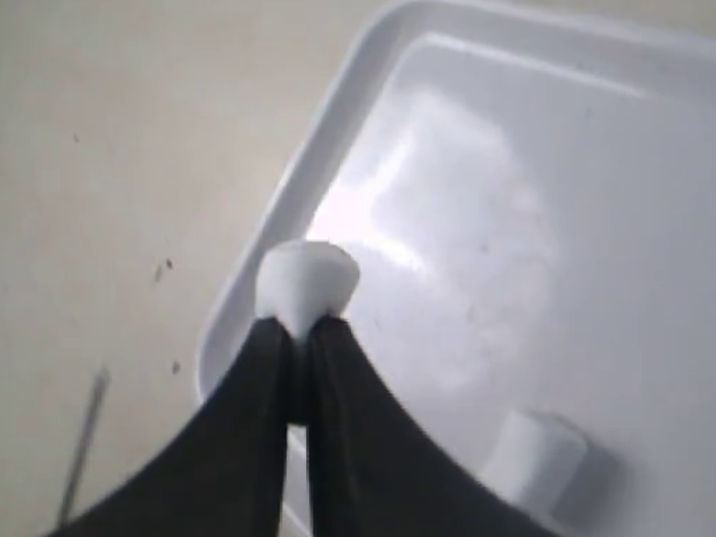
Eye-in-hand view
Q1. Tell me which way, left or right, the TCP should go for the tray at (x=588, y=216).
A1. right

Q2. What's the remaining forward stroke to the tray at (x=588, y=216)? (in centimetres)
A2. 7.9 centimetres

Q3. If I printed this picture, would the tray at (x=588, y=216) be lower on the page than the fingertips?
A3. no

